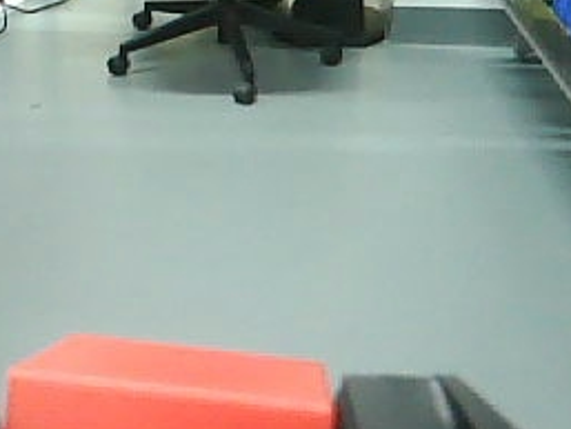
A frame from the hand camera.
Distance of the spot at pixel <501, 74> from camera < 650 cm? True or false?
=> true
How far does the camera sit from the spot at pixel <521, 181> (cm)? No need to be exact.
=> approx. 246 cm
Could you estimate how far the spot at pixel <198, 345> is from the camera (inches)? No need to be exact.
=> approx. 73 in
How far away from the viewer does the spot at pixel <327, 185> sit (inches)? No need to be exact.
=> approx. 94 in
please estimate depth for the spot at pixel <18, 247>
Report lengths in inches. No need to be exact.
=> approx. 83 in
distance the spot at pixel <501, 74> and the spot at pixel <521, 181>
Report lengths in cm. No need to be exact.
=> approx. 61 cm
